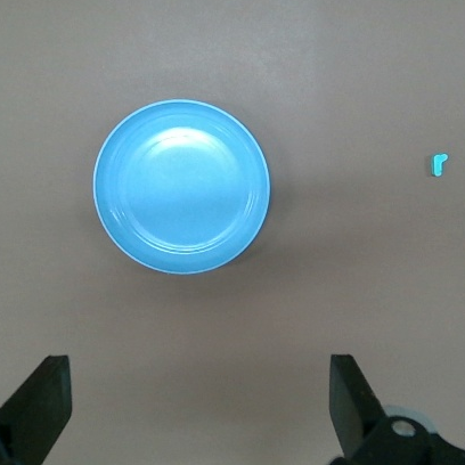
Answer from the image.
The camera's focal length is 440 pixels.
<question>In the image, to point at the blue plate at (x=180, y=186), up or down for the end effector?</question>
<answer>up</answer>
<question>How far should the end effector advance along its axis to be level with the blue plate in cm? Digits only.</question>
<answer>35.7</answer>
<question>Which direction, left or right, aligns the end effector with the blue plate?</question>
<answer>left</answer>
